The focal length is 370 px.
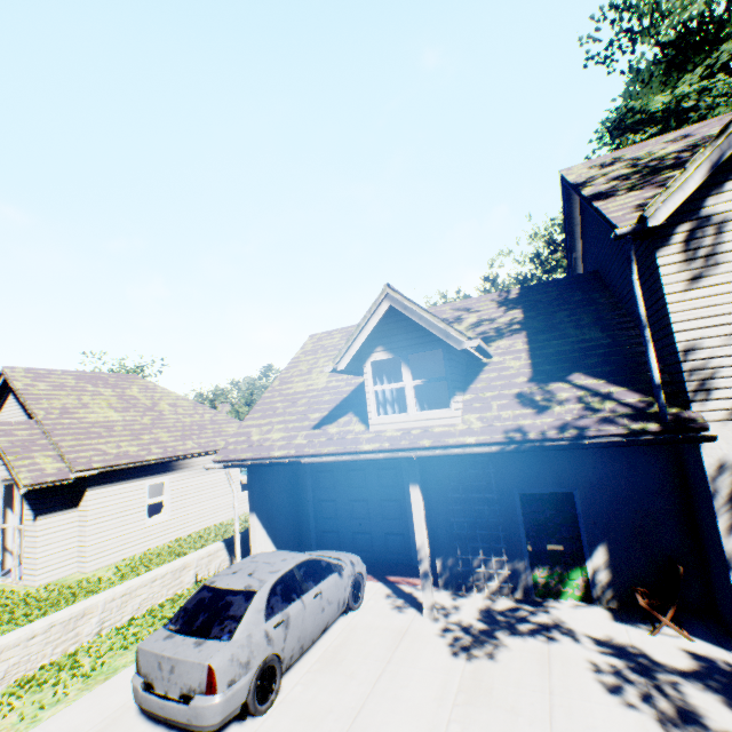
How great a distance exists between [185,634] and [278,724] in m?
1.84

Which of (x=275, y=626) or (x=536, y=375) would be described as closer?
(x=275, y=626)

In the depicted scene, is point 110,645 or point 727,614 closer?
point 727,614

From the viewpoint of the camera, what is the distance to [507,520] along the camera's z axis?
813cm

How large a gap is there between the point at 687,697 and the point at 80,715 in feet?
29.2

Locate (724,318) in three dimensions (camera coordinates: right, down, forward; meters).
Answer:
(5.77, -0.76, 5.89)

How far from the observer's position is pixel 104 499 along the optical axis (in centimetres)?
1318

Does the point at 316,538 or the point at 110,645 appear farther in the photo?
the point at 316,538

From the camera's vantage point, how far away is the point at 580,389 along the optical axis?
23.9 feet

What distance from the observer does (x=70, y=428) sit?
13922 mm

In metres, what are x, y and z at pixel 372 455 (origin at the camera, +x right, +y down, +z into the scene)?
(0.13, 1.92, 7.82)

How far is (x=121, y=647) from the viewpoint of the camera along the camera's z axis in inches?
298

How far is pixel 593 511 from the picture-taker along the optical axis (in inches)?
294

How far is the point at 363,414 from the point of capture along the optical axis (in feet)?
30.4

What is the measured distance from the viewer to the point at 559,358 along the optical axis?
327 inches

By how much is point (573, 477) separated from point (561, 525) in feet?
3.49

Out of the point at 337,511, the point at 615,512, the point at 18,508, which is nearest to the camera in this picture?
the point at 615,512

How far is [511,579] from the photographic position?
8.00 m

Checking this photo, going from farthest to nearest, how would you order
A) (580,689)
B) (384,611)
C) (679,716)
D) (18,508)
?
(18,508) > (384,611) > (580,689) > (679,716)

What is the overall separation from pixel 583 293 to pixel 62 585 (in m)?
17.9

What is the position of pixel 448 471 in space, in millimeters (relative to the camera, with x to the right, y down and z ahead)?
(1949, 2486, 8602)

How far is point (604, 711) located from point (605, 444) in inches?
141

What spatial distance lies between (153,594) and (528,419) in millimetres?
10034
